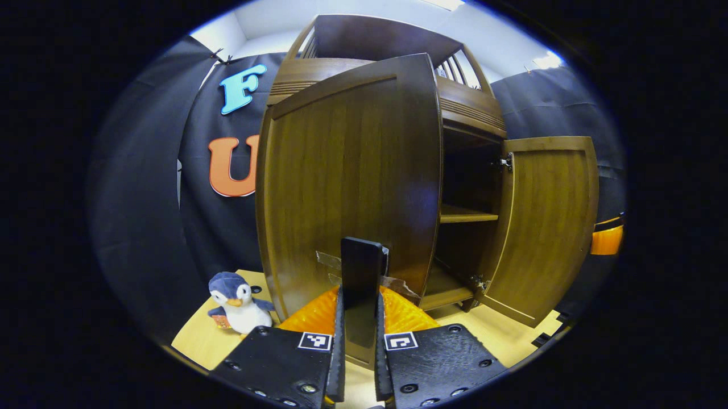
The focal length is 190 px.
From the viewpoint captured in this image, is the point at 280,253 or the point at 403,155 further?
the point at 280,253

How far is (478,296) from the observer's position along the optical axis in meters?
0.385

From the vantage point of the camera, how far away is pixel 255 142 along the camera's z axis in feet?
2.013

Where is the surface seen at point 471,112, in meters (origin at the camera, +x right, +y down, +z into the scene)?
(0.243, -0.238, 0.299)

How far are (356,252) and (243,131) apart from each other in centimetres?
79.8

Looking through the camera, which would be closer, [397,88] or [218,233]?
[397,88]

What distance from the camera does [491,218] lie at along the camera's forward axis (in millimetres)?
353

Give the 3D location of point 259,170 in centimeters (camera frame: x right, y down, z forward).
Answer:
(-16.1, -6.6, 24.9)

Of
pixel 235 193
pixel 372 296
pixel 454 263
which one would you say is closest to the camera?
pixel 372 296

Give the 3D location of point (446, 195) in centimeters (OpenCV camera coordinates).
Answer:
(30.7, -4.9, 60.8)

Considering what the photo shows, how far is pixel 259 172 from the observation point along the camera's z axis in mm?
250

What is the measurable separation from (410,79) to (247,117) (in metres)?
0.781

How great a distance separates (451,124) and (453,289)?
1.668 feet

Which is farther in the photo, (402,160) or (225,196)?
(225,196)

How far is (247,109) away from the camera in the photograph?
57.5cm

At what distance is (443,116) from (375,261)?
13.24 inches

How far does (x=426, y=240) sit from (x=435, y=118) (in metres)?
0.105

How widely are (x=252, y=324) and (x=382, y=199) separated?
443 millimetres

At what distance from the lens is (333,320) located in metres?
0.083

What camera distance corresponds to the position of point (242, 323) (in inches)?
10.50

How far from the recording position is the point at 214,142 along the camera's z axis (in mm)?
550

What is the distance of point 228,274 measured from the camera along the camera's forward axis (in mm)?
292

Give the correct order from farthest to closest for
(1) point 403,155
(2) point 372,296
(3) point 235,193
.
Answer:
(3) point 235,193 > (1) point 403,155 > (2) point 372,296
